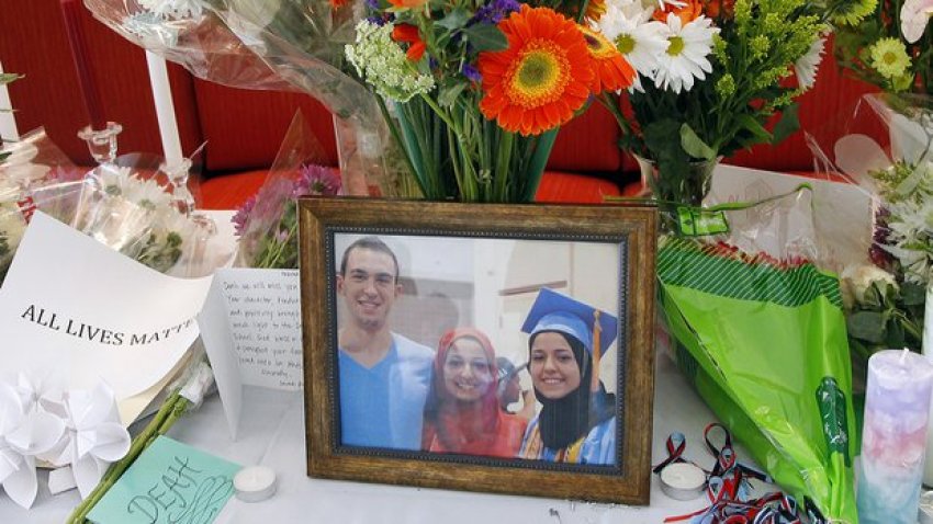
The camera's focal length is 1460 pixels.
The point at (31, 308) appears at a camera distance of 140cm.
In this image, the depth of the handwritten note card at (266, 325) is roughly 142cm.
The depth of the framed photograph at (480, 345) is 128cm.
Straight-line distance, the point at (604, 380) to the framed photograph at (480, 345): 11cm.
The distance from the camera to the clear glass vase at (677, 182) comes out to 143cm.
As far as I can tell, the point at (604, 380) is 127cm from the camera.
